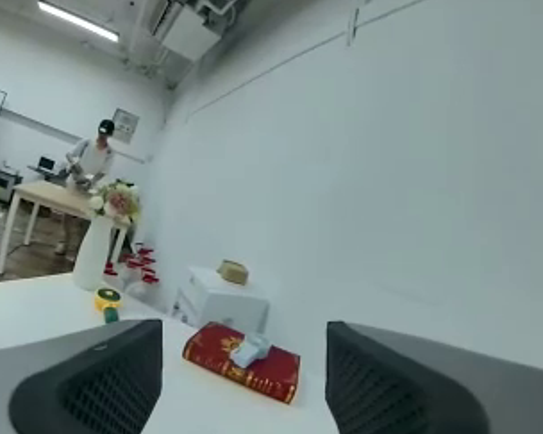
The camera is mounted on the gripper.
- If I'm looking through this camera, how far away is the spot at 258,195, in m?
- 1.45 m
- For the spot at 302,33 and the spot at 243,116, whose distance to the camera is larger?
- the spot at 243,116
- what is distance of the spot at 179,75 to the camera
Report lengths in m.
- 4.55 m
